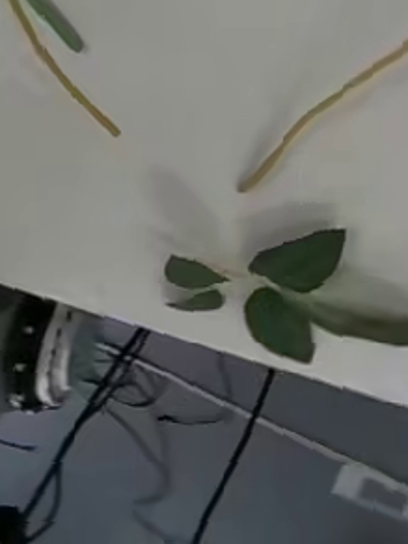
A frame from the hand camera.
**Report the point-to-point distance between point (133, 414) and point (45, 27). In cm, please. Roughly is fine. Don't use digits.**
one hundred seventy-two centimetres

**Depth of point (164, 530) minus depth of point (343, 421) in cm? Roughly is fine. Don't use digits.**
fifty-eight centimetres

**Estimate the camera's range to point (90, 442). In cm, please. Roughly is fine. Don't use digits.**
two hundred fourteen centimetres

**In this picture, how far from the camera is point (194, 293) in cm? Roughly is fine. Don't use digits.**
forty-two centimetres

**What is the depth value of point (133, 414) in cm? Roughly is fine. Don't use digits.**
one hundred ninety-seven centimetres

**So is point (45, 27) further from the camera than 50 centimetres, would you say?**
no

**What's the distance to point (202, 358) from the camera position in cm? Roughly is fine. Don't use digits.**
one hundred seventy-three centimetres

